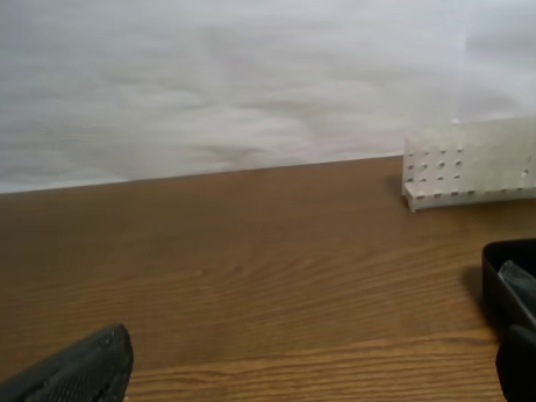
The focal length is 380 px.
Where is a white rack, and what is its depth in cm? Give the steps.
Position in the image: (478, 162)
Edge pixels: (476, 122), (484, 201)
Apparent span = √((484 - 476)² + (201 - 122)²) = 79 px
Physical span ≈ 10.1 cm
Depth = focal length · physical span / apparent span = 380 · 10.1 / 79 = 48.6 cm
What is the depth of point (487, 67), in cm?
58.7
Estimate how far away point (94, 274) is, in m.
0.41
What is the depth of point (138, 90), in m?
0.56
